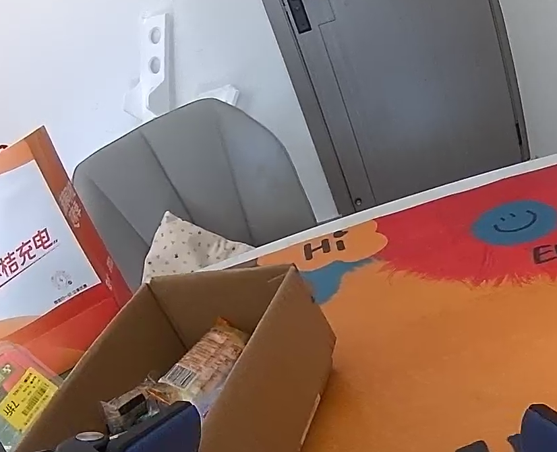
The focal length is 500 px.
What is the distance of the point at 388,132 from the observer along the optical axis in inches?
80.21

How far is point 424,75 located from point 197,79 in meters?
0.909

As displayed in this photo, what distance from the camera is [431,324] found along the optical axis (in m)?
0.406

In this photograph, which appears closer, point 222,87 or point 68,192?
point 68,192

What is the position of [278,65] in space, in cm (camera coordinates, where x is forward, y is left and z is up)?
(194.1, 1.3, 64.1)

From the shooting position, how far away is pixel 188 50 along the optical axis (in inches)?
75.64

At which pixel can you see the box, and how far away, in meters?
(277, 360), 0.319 meters

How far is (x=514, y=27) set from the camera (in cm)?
169.9

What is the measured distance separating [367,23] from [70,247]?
1.652m

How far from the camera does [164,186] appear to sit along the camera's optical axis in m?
1.072

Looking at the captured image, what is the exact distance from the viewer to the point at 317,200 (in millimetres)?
2173

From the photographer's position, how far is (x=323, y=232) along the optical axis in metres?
0.639

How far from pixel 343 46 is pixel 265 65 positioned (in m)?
0.315

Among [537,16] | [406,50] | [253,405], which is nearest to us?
[253,405]

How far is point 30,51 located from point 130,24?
481 millimetres

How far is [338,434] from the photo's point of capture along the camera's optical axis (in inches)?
13.39

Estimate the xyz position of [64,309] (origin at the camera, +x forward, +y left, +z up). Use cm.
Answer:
(55.9, 25.9, -9.2)

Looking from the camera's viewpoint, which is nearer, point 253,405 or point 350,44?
point 253,405
